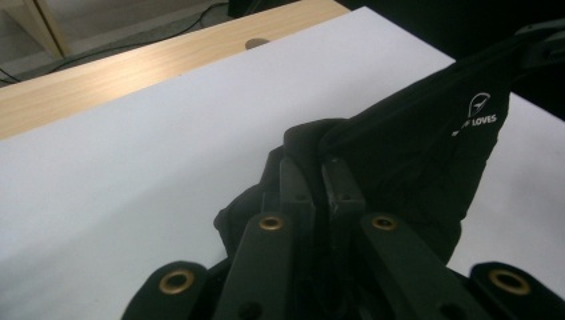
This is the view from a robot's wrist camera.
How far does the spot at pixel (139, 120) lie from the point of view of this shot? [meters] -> Approximately 0.299 meters.
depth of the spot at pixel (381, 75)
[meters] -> 0.427 meters.
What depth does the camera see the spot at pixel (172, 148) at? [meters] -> Close to 0.286 meters.
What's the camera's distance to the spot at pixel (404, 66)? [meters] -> I'd say 0.454 meters.
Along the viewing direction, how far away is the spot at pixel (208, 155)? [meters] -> Somewhere near 0.289 meters.
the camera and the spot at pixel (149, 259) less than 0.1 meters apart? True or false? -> False.
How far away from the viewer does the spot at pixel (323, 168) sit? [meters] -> 0.107 meters from the camera.
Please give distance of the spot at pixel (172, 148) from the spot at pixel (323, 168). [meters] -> Estimated: 0.218 meters.
